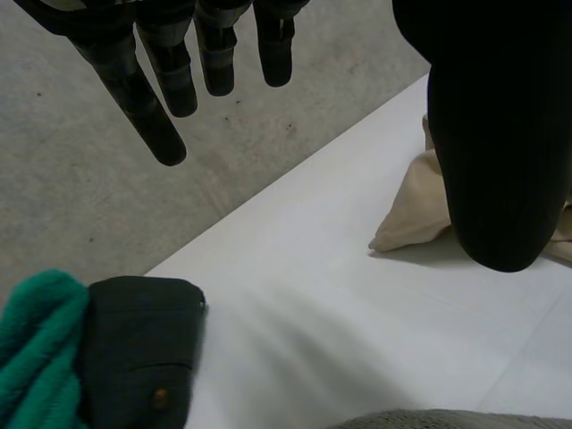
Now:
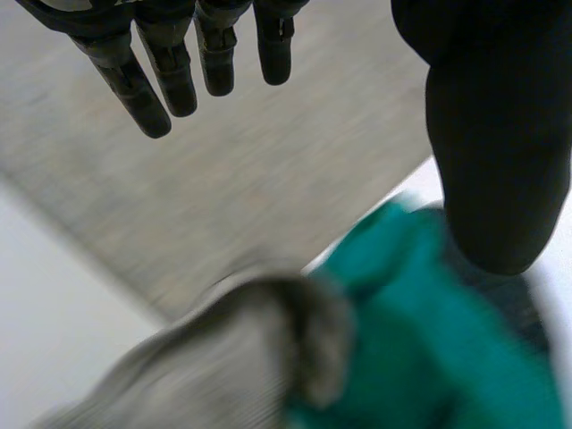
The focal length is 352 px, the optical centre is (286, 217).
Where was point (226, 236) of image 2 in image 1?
out of view
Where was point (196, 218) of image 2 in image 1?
out of view
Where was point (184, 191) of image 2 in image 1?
out of view
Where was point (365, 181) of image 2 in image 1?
[143, 244]
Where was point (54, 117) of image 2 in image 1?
out of view
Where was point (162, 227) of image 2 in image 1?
out of view
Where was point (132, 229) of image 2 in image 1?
out of view
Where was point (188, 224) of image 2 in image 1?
out of view
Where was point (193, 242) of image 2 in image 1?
out of view
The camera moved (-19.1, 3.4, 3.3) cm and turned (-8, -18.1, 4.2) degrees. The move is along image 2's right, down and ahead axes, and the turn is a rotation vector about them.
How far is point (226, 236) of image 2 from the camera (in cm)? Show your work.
Match in image 1: out of view, so can't triangulate
Depth ≈ 60.4 cm
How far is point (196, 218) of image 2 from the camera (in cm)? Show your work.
Match in image 1: out of view, so can't triangulate
Depth ≈ 58.8 cm
